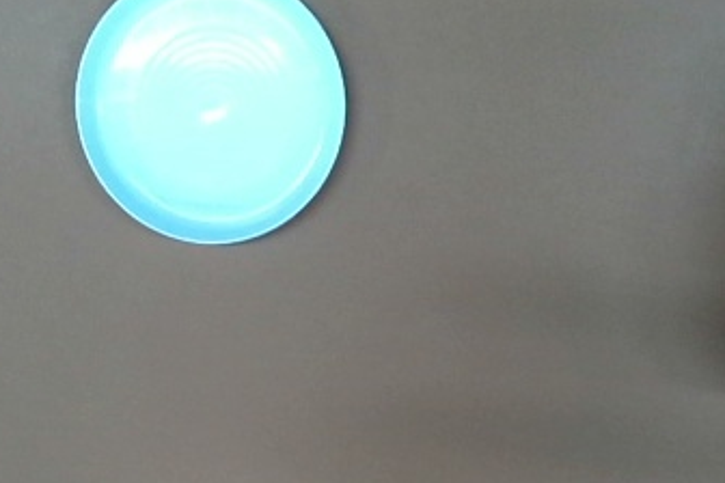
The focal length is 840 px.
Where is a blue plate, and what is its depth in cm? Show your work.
Position in the image: (210, 74)
Endpoints: (76, 103), (344, 103)
Apparent size = 344 - 76 = 268 px
Physical size ≈ 18.4 cm
Depth = focal length * physical size / apparent size = 840 * 18.4 / 268 = 57.7 cm
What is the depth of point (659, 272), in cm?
60.0
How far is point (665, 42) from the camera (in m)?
0.564
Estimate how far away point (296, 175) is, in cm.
58.6
